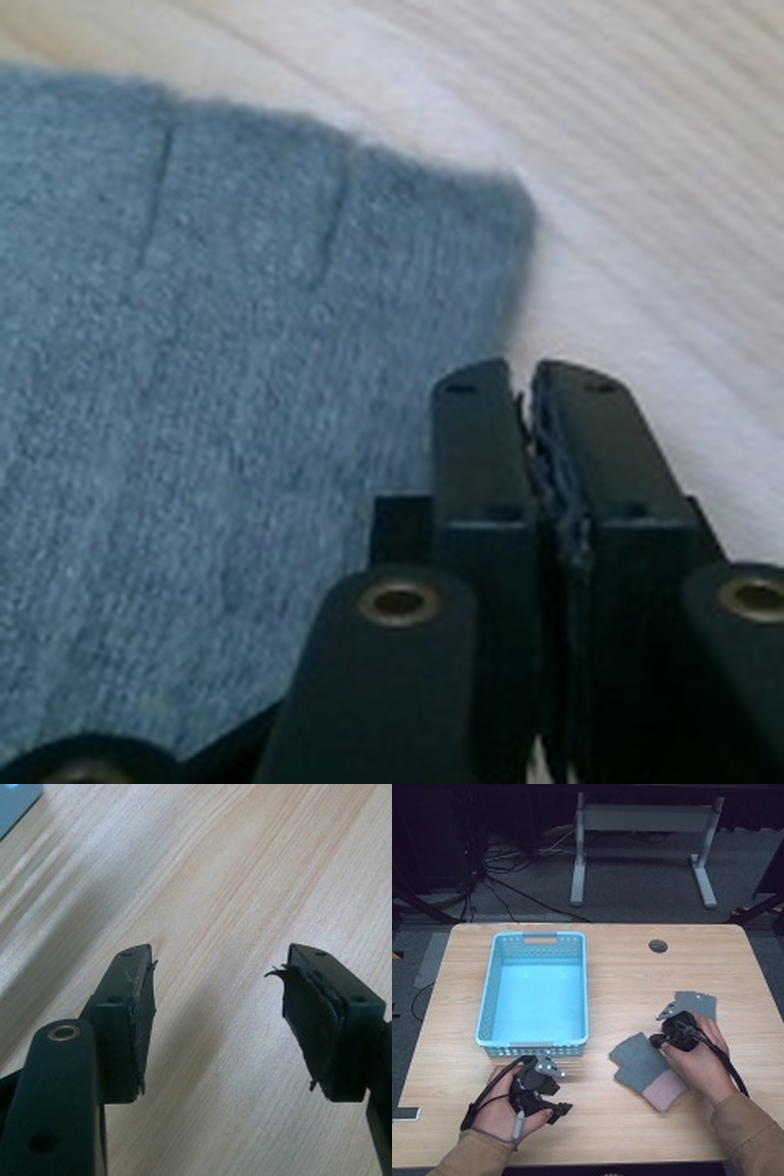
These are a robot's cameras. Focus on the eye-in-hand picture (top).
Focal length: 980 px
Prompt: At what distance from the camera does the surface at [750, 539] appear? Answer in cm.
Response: 11.1 centimeters

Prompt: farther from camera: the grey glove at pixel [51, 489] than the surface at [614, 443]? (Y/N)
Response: Y

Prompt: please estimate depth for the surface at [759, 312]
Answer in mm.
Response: 118 millimeters

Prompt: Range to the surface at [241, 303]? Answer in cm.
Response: 11.4 centimeters

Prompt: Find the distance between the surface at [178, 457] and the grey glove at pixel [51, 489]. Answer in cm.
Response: 1.5 centimeters

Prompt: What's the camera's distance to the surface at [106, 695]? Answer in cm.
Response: 10.8 centimeters

